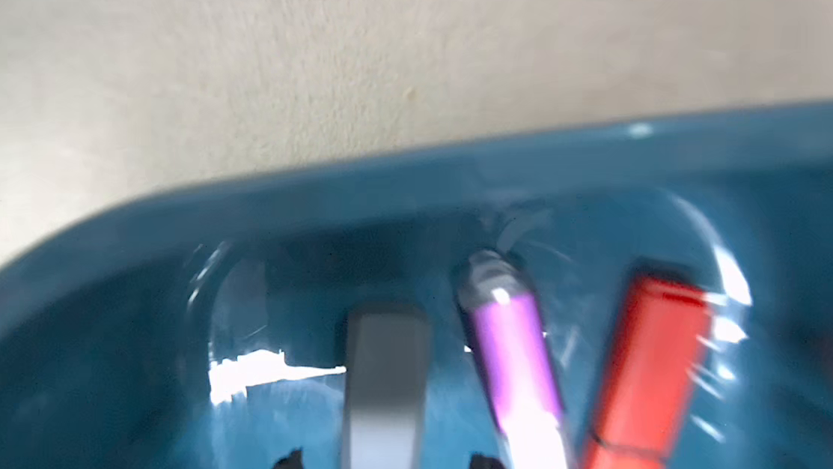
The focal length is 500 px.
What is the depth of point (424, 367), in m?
0.108
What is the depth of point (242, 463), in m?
0.118
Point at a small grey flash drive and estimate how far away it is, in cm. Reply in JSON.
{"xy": [387, 340], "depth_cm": 10.7}
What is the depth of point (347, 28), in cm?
9.9
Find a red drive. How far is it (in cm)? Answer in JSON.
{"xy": [647, 393], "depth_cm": 11.3}
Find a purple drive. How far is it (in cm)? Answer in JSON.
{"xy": [497, 297], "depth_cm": 10.8}
